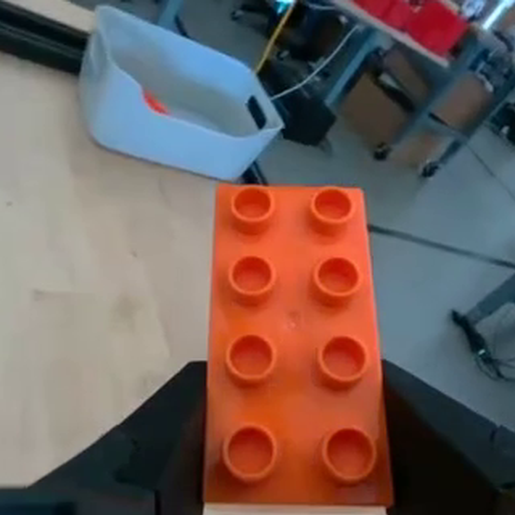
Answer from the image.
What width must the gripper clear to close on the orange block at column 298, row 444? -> Looks like 1.2 in.
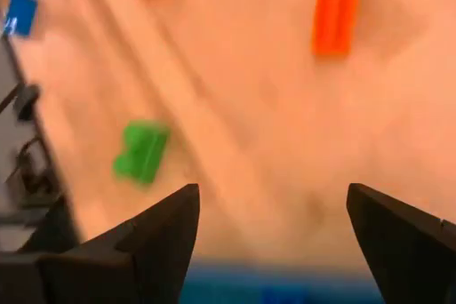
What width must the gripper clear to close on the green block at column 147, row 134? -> Looks like 1.5 in.
